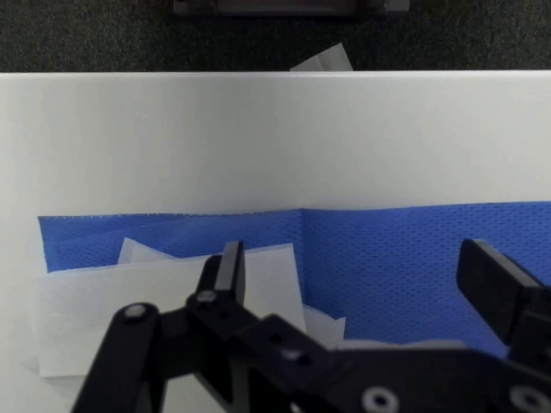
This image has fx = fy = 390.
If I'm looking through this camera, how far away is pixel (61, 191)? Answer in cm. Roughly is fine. 28 cm or so.
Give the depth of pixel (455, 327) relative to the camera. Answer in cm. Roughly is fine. Around 25 cm.
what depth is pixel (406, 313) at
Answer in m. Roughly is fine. Looks like 0.26 m.
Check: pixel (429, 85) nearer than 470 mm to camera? Yes.
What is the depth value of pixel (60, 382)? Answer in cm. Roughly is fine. Depth: 31 cm.
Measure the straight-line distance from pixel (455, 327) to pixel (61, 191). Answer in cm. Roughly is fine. Roughly 28 cm in a straight line.
